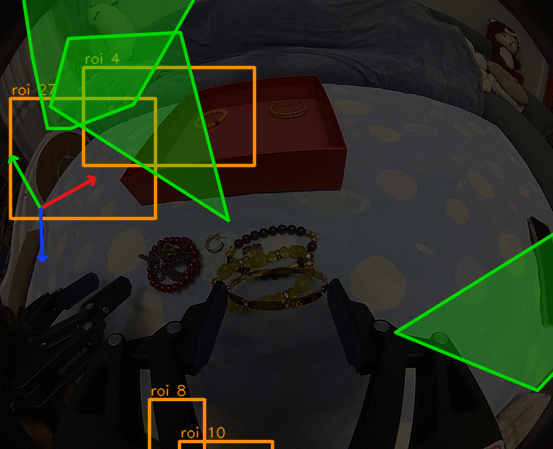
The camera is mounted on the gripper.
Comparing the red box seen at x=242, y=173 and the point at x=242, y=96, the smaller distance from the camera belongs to the red box seen at x=242, y=173.
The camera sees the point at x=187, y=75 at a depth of 78.2 cm.
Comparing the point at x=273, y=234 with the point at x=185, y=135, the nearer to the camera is the point at x=273, y=234.
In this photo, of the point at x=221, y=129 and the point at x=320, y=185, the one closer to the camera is the point at x=320, y=185.
